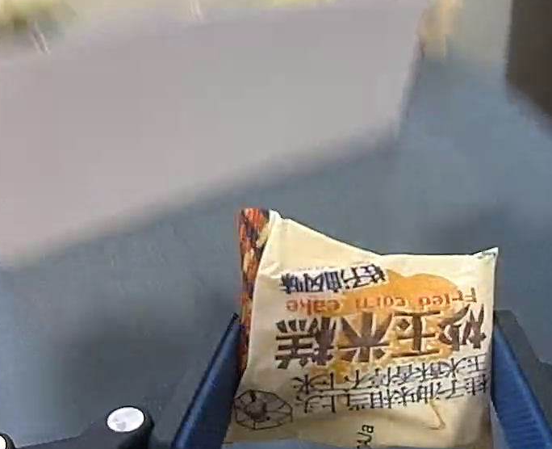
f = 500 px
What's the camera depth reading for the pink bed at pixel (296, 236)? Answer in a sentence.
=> I don't see a pink bed.
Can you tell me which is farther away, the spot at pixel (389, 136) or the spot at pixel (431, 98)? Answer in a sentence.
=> That would be the spot at pixel (431, 98).
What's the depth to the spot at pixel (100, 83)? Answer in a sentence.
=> It's 21.1 cm away.
